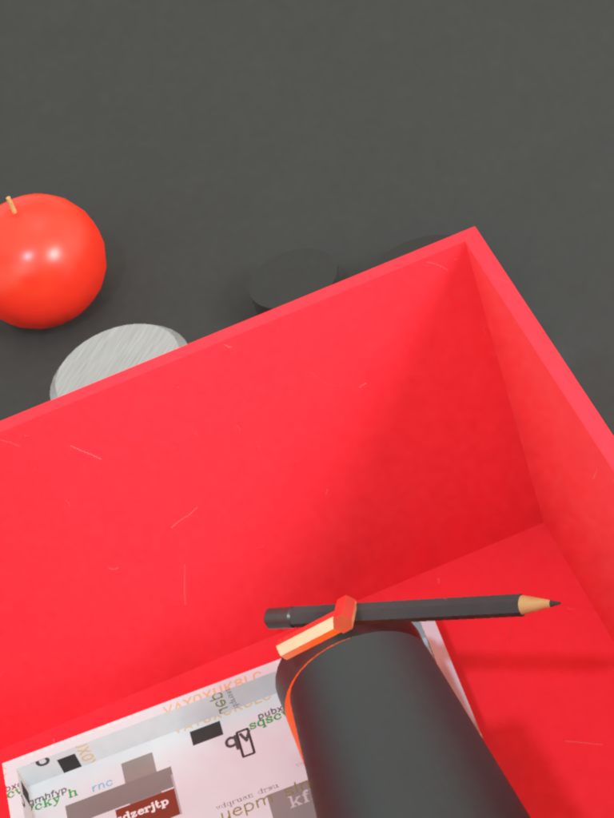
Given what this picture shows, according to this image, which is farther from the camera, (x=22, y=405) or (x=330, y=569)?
(x=22, y=405)

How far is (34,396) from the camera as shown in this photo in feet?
3.627

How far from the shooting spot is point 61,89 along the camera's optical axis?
1.338m

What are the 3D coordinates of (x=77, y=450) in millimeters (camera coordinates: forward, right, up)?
(830, -93, -17)

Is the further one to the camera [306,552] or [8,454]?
[306,552]

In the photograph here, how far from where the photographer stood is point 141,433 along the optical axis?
83.4cm

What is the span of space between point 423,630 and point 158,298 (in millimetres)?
324

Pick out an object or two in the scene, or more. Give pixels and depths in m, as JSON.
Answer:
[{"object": "pencil", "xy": [413, 610], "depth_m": 0.798}]

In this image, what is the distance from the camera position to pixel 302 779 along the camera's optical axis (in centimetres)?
85.5

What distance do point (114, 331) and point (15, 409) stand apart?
0.642ft

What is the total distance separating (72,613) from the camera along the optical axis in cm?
88.2

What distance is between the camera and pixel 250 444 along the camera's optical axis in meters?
0.854

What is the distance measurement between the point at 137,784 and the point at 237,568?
0.103m

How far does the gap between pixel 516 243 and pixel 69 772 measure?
0.383m

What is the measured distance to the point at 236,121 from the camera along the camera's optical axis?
125.2 centimetres

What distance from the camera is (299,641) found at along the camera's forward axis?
0.805 metres

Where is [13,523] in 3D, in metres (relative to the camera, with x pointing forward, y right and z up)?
(0.843, -0.122, -0.048)

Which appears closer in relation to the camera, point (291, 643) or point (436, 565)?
point (291, 643)
